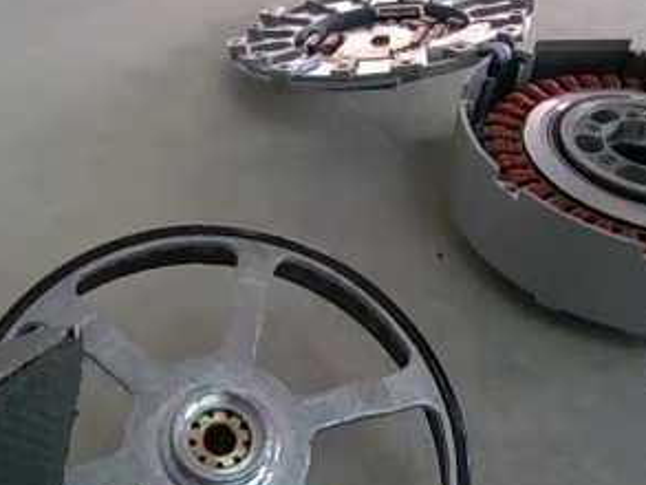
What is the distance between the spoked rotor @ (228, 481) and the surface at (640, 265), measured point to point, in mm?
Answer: 96 millimetres
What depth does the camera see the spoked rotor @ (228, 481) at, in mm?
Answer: 121 millimetres
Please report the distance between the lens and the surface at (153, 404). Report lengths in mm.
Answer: 128 millimetres
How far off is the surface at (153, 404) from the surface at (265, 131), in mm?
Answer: 118 millimetres
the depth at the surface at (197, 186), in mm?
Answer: 214 millimetres
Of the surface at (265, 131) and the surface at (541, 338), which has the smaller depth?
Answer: The surface at (541, 338)
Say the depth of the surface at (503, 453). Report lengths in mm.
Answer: 161 millimetres
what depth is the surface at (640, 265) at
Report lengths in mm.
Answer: 173 millimetres
